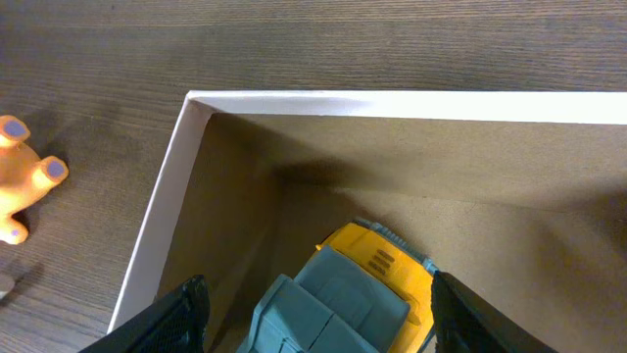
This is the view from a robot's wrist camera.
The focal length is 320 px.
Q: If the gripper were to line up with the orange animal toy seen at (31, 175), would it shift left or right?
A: left
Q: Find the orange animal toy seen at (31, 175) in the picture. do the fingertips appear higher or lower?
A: lower
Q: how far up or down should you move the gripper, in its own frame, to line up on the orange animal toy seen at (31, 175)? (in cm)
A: down 3.2 centimeters
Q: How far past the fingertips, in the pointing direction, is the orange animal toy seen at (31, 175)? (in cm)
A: approximately 15.3 centimeters
